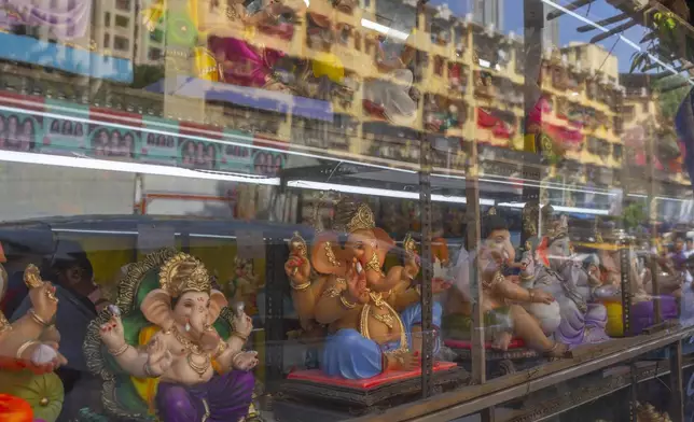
the idol's necklace seen at column 193, row 351 compared to the metal pole seen at column 474, row 273, nearer - the idol's necklace
the painted ganesha statue seen at column 358, row 295 depth value - 11 feet
depth at the idol's golden crown seen at column 184, row 276 - 9 feet
range to the spot at pixel column 315, row 252 - 11 feet
the spot at pixel column 418, row 129 distance from viewpoint - 12 feet
depth at the spot at pixel column 514, row 18 - 15 feet
the spot at pixel column 80, row 127 camera depth - 9 feet
